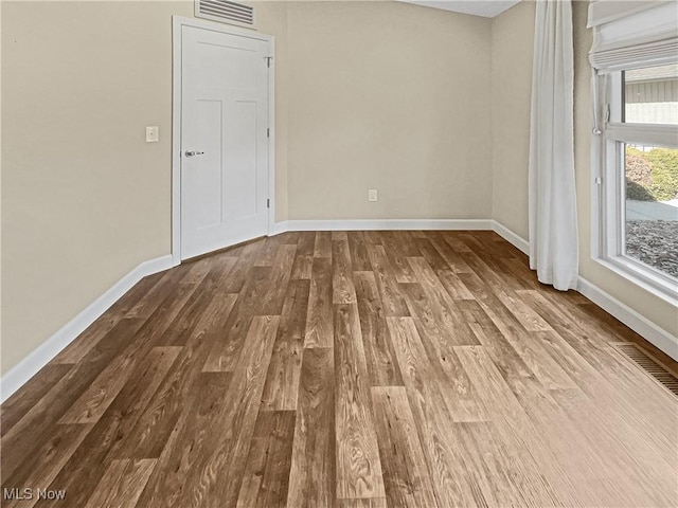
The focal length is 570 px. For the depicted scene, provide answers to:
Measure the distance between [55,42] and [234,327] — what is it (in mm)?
1791

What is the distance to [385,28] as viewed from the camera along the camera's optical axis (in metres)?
6.04

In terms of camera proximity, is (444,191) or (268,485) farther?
(444,191)

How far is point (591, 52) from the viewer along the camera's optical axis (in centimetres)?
349

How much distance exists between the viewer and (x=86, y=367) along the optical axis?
2.73 metres

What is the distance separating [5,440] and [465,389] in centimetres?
182

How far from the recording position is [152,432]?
83.5 inches

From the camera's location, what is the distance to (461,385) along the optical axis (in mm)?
2510

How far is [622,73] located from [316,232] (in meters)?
3.47

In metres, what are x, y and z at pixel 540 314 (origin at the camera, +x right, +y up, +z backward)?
(1.23, -0.37, -3.45)

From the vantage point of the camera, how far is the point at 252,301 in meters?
3.75

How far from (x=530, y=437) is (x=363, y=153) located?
4.52 meters

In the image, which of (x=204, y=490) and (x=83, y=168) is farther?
(x=83, y=168)

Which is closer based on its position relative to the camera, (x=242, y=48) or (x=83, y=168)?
(x=83, y=168)

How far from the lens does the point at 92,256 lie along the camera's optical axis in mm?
3424

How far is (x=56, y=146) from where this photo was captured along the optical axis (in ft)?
9.68

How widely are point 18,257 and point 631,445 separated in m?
2.65

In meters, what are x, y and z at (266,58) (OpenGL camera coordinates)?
(-0.72, 1.94, -5.61)

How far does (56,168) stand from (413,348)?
6.82 ft

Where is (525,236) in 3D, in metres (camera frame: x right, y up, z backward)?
(1.71, 0.16, -5.18)

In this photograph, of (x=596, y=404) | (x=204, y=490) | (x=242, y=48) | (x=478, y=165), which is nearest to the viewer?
(x=204, y=490)

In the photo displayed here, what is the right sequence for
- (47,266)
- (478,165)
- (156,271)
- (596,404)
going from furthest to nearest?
(478,165), (156,271), (47,266), (596,404)

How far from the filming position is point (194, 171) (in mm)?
4852
